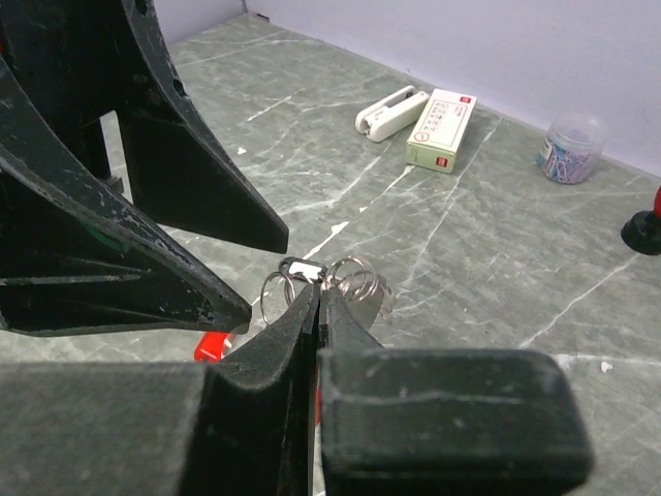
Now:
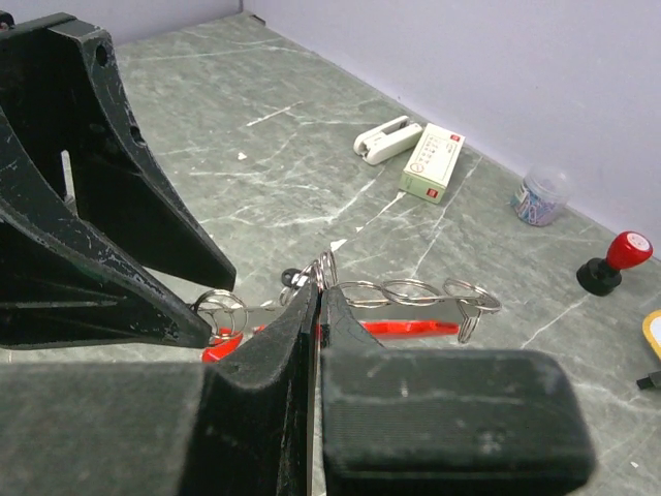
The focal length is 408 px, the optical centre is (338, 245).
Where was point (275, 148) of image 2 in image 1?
[275, 138]
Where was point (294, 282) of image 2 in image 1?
[294, 272]
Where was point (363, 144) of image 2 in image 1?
[364, 120]
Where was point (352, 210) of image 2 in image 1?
[355, 190]
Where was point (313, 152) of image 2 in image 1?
[314, 137]
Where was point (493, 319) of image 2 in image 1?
[517, 292]
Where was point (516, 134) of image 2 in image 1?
[538, 86]
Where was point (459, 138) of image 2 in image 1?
[469, 100]
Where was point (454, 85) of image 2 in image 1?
[462, 44]
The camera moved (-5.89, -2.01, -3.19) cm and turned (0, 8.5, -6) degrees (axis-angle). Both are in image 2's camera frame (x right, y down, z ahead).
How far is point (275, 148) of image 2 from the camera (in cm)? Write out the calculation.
Match in image 1: (275, 138)
Lens distortion: small
Corrected for the turn = (275, 138) rotated by (0, -8.5, 6) degrees = (223, 125)
Shift in x = 223 - 275 = -52 px
Pixels from centre = 223 - 338 = -115 px
Depth = (focal length · move right - pixels from centre · move ahead) / shift = (408 · (-5.89) - (-115) · (-3.19)) / (-52) = (-2403.12 - 366.85) / (-52) = -2769.97 / (-52) = 53.3 cm
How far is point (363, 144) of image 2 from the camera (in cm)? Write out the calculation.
Match in image 1: (364, 120)
Lens distortion: small
Corrected for the turn = (364, 120) rotated by (0, -8.5, 6) degrees = (316, 120)
Shift in x = 316 - 363 = -47 px
Pixels from centre = 316 - 338 = -22 px
Depth = (focal length · move right - pixels from centre · move ahead) / shift = (408 · (-5.89) - (-22) · (-3.19)) / (-47) = (-2403.12 - 70.18) / (-47) = -2473.3 / (-47) = 52.6 cm
